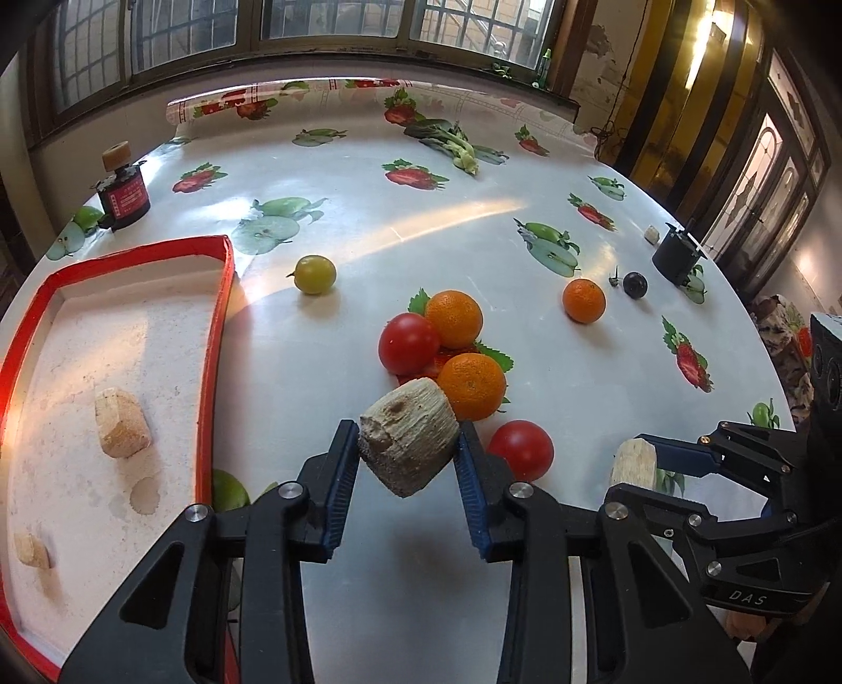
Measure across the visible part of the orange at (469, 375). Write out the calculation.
True size: about 3.4 cm
Opposite edges: (458, 355), (490, 414)
Size in the image = sqrt((490 - 458)^2 + (414 - 355)^2) = 67 px
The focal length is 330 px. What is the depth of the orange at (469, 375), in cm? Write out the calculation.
Distance from the camera = focal length * true size / size in the image = 330 * 3.4 / 67 = 16.7 cm
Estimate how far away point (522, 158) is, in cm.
47.6
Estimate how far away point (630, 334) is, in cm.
23.8
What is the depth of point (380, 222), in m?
0.271
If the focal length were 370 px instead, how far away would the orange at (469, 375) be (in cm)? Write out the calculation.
Distance from the camera = focal length * true size / size in the image = 370 * 3.4 / 67 = 18.8 cm
